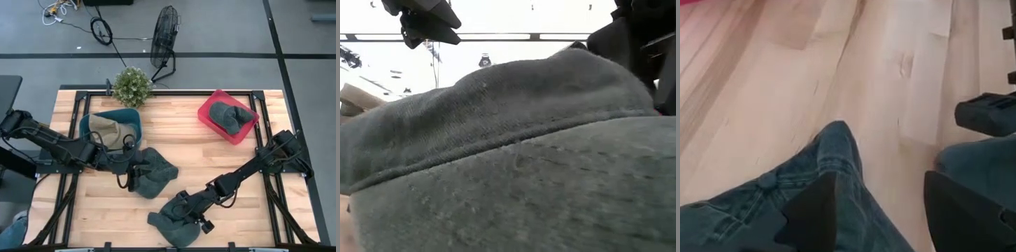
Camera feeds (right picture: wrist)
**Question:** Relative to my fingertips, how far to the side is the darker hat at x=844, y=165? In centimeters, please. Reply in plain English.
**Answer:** Measured left/right from the fingertips, the darker hat at x=844, y=165 sits 1.9 centimeters to the left.

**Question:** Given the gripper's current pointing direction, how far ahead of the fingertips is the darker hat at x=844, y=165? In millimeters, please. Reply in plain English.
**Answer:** The remaining forward travel before the fingers are even with the darker hat at x=844, y=165 is 132 millimeters.

